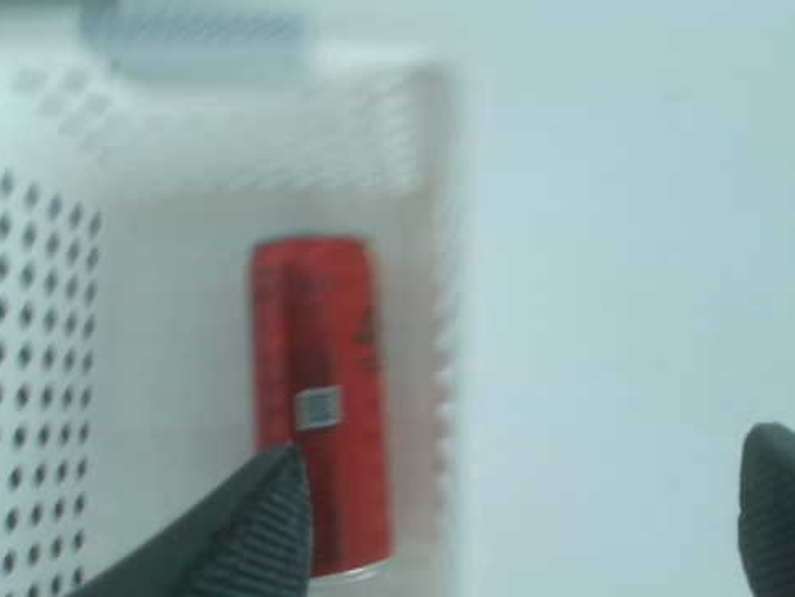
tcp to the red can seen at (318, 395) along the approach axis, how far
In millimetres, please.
Counting only the direction the gripper points, the red can seen at (318, 395) is ahead of the jaw tips by 151 millimetres.
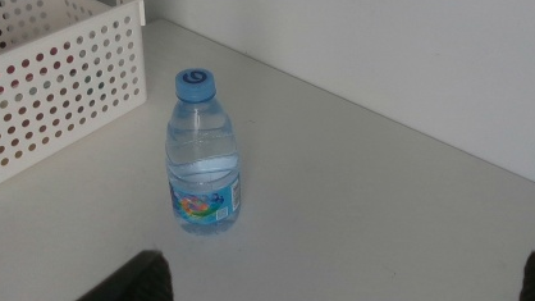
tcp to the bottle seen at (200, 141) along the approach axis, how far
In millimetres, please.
Counting only the direction the gripper points, the bottle seen at (200, 141) is ahead of the jaw tips by 363 millimetres.
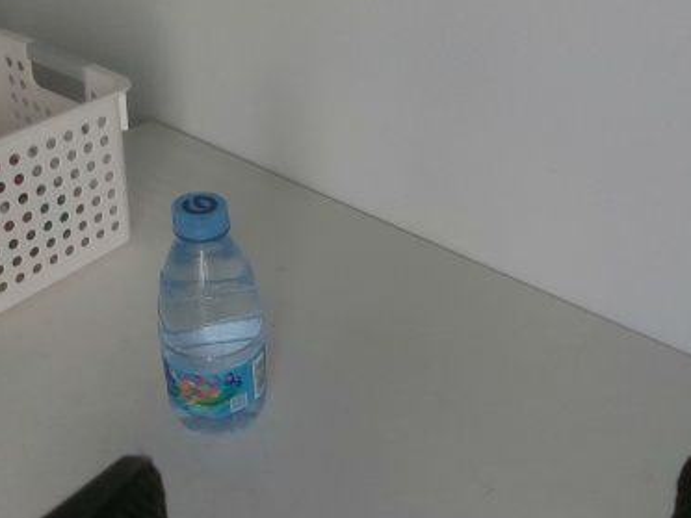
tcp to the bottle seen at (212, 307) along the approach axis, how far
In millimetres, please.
Counting only the direction the gripper points, the bottle seen at (212, 307) is ahead of the jaw tips by 363 millimetres.
